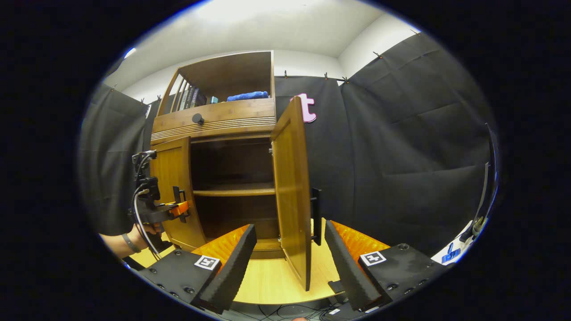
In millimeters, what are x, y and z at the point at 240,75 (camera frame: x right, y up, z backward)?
(-277, 605, -667)

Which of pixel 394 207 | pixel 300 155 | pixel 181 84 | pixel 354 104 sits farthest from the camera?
pixel 354 104

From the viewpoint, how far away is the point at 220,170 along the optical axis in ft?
2.52

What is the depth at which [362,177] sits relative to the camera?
3.286 feet

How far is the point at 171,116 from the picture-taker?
1.337 feet

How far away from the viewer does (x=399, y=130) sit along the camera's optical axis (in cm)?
68.8

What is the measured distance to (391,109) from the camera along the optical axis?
712 millimetres

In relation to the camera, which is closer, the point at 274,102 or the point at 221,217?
the point at 274,102

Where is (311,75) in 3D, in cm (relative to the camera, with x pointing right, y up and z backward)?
(24.6, 100.0, -115.3)

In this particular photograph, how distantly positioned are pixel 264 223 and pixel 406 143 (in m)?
1.03

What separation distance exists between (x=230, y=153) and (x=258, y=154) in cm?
16.4

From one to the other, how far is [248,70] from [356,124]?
3.004ft

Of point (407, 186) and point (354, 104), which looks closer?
point (407, 186)

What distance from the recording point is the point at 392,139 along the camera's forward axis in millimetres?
750

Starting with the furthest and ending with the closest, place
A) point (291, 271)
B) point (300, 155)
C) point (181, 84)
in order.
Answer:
point (181, 84)
point (291, 271)
point (300, 155)

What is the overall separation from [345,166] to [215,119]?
0.93 meters

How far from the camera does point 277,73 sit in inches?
43.37

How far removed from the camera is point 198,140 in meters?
0.45

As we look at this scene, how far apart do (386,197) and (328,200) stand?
43.5 cm

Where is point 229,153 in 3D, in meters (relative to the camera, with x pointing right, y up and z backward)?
(-0.327, 0.069, -0.780)

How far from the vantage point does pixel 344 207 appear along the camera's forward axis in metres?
1.00

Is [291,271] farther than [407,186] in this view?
No

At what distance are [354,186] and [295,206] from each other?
3.079 ft
